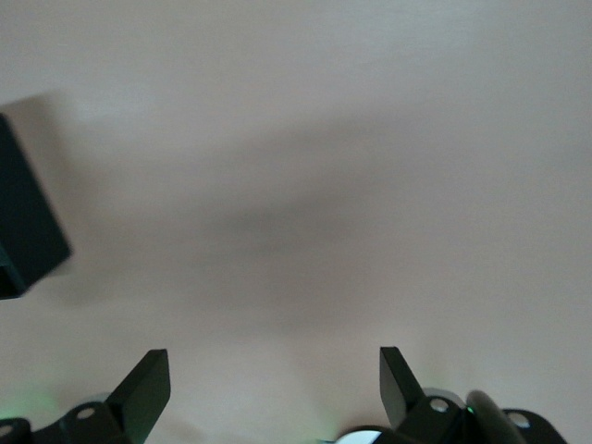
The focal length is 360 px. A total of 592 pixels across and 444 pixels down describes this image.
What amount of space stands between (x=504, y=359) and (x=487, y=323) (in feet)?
0.215

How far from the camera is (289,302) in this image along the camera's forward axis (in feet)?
1.694

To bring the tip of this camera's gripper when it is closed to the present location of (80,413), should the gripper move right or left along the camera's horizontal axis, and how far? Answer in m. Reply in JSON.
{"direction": "left", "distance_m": 0.052}

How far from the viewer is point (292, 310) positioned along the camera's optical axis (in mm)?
521

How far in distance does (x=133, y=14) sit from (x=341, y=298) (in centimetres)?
43.3

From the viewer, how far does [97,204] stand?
51.2cm

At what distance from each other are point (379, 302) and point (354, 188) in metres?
0.167

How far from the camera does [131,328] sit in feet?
1.951

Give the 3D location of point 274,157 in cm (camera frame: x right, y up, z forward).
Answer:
(-2.9, 8.0, 43.8)

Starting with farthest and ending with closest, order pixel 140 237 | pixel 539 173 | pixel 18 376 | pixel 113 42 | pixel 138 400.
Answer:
pixel 18 376 > pixel 140 237 > pixel 113 42 > pixel 539 173 > pixel 138 400

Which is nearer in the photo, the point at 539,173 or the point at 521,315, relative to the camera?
the point at 539,173

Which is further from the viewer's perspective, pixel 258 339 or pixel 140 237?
pixel 258 339

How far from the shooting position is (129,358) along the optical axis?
2.042 ft

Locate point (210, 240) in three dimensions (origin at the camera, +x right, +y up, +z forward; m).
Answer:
(-0.123, -0.024, 0.501)

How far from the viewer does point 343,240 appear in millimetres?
464

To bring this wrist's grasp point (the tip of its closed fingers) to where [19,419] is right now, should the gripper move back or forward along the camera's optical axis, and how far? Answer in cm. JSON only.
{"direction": "back", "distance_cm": 6.2}

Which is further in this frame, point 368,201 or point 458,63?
point 368,201

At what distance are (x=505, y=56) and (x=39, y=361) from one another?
0.877 m

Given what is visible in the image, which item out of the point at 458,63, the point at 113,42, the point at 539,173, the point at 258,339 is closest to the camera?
the point at 458,63

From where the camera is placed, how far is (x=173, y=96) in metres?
0.432

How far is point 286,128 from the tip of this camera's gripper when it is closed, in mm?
311

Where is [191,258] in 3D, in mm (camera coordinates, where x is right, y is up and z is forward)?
(-154, -51, 518)

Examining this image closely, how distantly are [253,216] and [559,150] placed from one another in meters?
0.358

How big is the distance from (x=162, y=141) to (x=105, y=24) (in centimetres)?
14.4

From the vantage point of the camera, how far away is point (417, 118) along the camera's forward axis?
39.3 centimetres

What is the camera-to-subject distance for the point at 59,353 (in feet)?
2.139

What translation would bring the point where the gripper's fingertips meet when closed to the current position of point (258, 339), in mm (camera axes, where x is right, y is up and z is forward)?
(-51, -119, 389)
